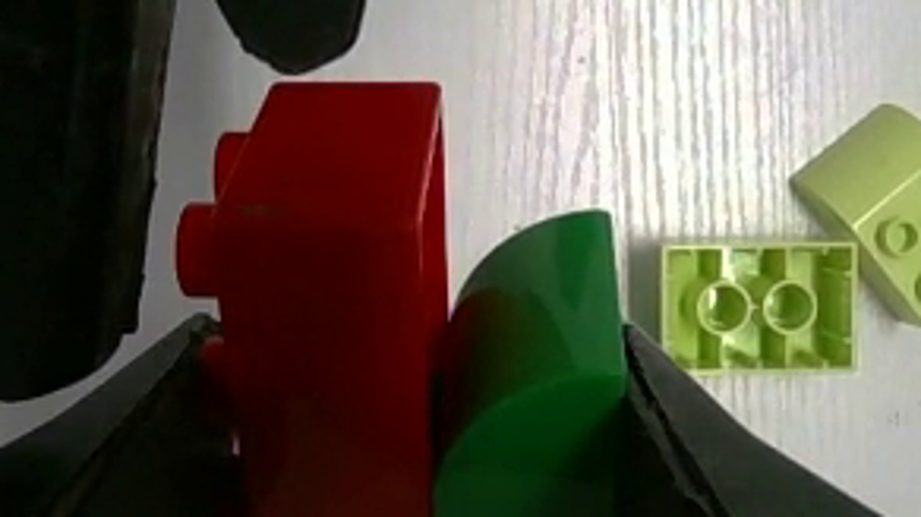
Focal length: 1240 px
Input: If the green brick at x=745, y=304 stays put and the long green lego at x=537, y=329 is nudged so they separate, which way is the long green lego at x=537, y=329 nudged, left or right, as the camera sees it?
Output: Left.
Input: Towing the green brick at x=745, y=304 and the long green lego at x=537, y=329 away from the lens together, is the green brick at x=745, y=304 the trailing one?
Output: No.
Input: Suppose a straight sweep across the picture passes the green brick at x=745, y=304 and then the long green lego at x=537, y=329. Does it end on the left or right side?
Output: Left.
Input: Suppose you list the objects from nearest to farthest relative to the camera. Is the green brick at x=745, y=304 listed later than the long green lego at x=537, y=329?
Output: Yes.
